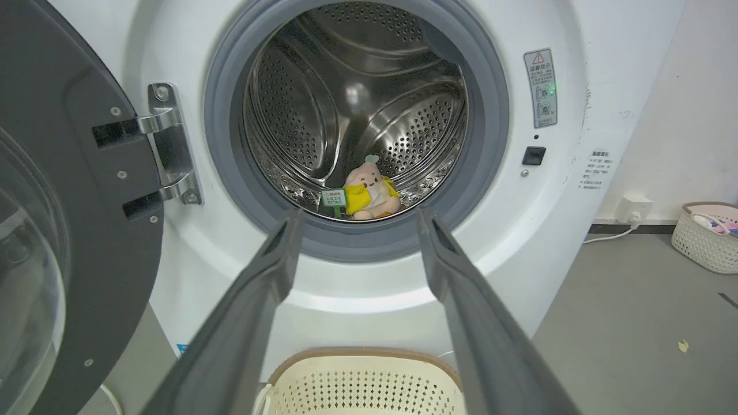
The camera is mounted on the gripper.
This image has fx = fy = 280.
1. Guess how far pixel column 81, row 252 is from the lens. Use a full sentence.
Pixel column 81, row 252 is at a depth of 24.4 centimetres.
2. Pixel column 458, row 224 and pixel column 106, row 289: which is further from the camera? Use a full sentence.
Between pixel column 458, row 224 and pixel column 106, row 289, the one lying at greater depth is pixel column 458, row 224.
3. how far away is pixel column 201, row 126 from the camera in this shot
Use a full sentence.
Judging by eye, pixel column 201, row 126 is 31.3 centimetres from the camera.
4. Tell me the distance between the camera and pixel column 91, row 370. Use a full sentence.
The range from the camera to pixel column 91, row 370 is 27.5 centimetres.
5. distance from camera to pixel column 629, row 200? Use a full sentence.
Seen from the camera, pixel column 629, row 200 lies at a depth of 94.2 centimetres.
6. distance from pixel column 106, row 289 to pixel column 201, row 126? Use a full sentence.
The vector from pixel column 106, row 289 to pixel column 201, row 126 has a length of 19.0 centimetres.
7. What's the length of the vector from pixel column 458, row 224 to pixel column 629, row 200? Use a full sentence.
Pixel column 458, row 224 and pixel column 629, row 200 are 98.0 centimetres apart.
